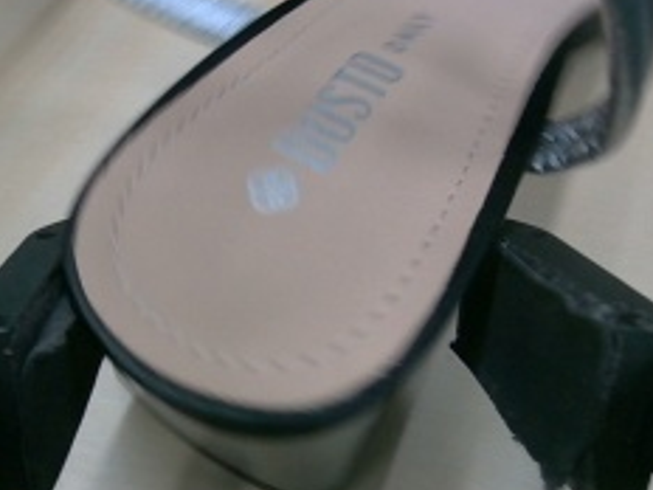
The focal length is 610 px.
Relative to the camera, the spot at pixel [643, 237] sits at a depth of 0.150 meters.
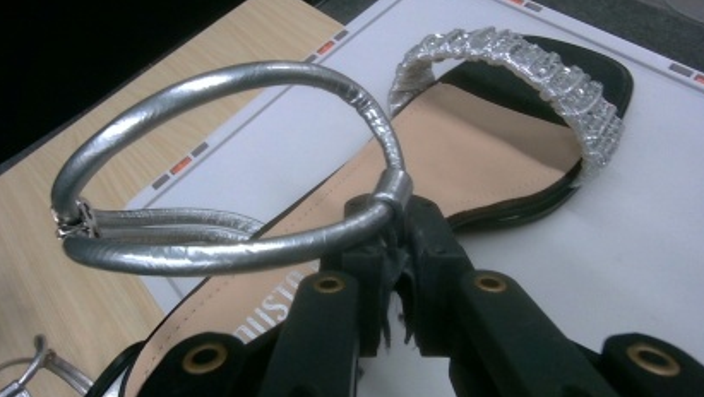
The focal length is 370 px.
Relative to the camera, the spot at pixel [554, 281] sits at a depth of 0.153 meters.
